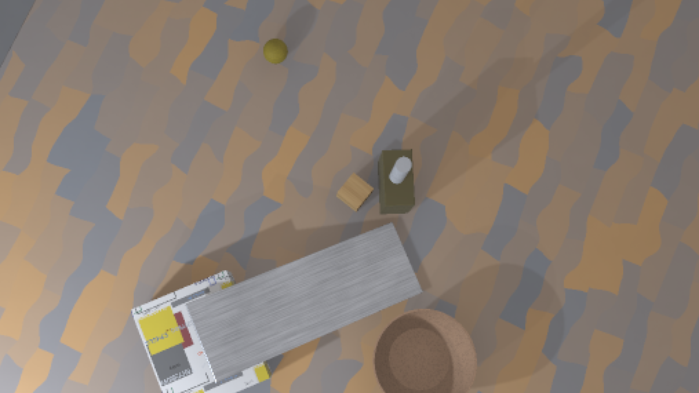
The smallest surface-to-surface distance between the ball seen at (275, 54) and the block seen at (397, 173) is 16.1 cm.
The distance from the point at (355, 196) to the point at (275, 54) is 18.8 cm.
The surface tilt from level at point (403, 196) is 0 deg.
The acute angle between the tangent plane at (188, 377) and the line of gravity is 90 deg.
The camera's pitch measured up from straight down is 9 deg.
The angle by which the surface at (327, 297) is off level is 14 deg.
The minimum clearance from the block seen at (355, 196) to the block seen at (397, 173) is 0.8 cm.
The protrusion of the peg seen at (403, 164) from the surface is 6.4 cm.
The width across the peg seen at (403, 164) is 1.6 cm.
